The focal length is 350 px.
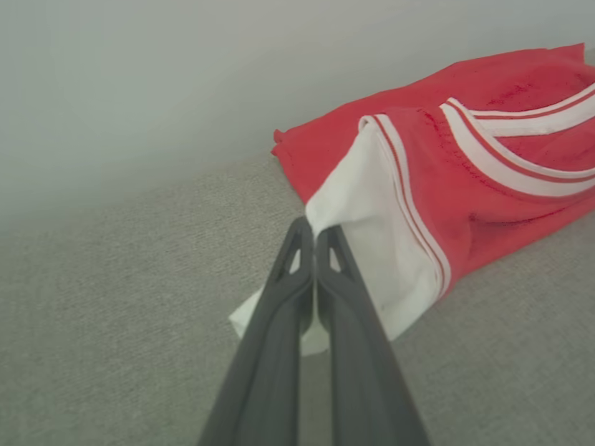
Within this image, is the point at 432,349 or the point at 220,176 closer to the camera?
the point at 432,349

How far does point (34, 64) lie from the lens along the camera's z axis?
34.3cm

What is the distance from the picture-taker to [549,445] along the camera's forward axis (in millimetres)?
139

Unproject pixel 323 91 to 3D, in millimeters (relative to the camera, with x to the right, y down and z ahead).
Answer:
(35, -176, 454)

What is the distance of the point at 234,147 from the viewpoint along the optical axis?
47.6cm

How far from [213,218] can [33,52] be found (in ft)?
0.857

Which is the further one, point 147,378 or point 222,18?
point 222,18

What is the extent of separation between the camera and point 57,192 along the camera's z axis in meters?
0.451

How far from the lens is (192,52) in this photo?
376mm

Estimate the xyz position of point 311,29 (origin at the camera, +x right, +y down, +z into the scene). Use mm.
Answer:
(15, -224, 391)

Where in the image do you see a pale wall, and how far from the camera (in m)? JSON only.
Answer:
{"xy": [159, 48], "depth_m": 0.363}

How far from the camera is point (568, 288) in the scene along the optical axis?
181 mm

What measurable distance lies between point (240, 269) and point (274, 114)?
0.962ft

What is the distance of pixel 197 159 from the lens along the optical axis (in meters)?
0.473

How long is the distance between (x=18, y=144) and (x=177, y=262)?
0.302 m

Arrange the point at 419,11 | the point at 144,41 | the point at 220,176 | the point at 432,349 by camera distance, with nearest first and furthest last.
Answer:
the point at 432,349, the point at 220,176, the point at 144,41, the point at 419,11

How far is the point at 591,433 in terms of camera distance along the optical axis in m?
0.139

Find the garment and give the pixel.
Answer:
[516,163]
